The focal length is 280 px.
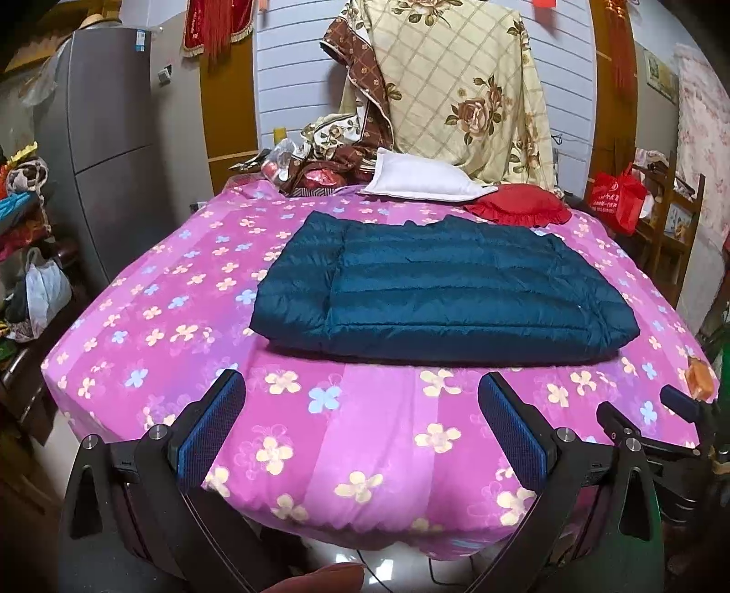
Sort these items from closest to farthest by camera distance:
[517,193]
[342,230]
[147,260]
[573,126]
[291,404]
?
[291,404]
[342,230]
[147,260]
[517,193]
[573,126]

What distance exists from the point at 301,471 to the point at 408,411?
0.13 meters

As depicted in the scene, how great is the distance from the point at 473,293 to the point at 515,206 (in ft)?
1.97

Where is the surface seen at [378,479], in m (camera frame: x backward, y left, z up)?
(-0.220, -0.015, -0.167)

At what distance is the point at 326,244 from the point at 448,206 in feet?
1.86

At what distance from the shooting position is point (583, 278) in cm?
34.8

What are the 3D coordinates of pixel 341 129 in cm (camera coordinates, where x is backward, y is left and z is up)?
(-103.6, 8.5, 71.6)

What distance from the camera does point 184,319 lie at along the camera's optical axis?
40.4cm

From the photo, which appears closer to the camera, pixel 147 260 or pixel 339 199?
pixel 147 260

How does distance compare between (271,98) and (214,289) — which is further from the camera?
(271,98)

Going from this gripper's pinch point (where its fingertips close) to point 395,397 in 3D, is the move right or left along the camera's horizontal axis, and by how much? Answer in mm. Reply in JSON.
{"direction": "right", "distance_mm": 37}

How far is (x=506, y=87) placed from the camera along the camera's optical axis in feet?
2.70

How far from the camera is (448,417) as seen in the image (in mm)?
273

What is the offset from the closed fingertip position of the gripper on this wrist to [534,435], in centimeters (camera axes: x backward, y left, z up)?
(6.4, -5.3, -0.7)

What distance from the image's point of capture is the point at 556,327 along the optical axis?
28.8cm

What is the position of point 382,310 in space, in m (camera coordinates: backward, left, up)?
(-0.309, -0.022, -0.014)

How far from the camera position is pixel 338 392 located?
11.98 inches

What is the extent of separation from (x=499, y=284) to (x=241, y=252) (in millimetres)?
524

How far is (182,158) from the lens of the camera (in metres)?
1.31

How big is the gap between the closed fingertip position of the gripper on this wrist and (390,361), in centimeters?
21.7

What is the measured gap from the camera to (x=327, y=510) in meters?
0.19

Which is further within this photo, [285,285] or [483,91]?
[483,91]

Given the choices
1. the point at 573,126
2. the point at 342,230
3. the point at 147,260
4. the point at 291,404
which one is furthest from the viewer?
the point at 573,126

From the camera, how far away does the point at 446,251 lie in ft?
1.25

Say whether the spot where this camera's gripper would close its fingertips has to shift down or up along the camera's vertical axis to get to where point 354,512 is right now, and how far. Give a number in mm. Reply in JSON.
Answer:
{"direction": "down", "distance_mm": 153}

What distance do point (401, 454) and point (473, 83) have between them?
50.19 inches

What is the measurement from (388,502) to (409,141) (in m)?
1.25
